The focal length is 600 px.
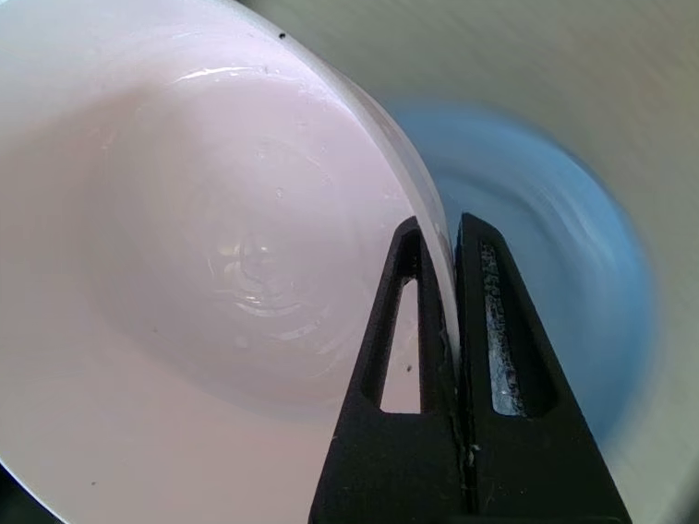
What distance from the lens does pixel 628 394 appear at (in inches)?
10.59

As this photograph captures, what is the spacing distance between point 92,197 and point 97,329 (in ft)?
0.134

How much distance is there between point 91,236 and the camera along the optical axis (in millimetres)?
187

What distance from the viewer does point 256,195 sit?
185 millimetres

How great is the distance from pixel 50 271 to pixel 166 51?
0.075 metres

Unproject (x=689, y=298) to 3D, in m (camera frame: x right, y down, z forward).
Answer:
(0.162, 0.018, 0.277)

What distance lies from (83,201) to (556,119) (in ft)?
0.599

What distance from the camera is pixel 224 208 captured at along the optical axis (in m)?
0.188

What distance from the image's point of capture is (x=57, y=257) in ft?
0.602

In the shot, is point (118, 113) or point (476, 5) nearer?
point (118, 113)

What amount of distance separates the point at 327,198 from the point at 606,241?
0.139m

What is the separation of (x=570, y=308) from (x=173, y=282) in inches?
6.74

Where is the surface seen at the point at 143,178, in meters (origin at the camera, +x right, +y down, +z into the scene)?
(-0.062, -0.025, 0.186)

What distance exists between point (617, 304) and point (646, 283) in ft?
0.052

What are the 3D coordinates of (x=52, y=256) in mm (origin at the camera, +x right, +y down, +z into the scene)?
(-88, -1, 183)

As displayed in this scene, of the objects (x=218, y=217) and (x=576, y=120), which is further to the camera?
(x=576, y=120)

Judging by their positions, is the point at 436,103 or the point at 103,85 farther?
the point at 436,103

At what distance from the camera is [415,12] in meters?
0.228

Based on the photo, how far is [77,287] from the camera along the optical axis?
18.7cm

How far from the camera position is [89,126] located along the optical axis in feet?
0.570

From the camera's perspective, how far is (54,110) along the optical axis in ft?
0.540
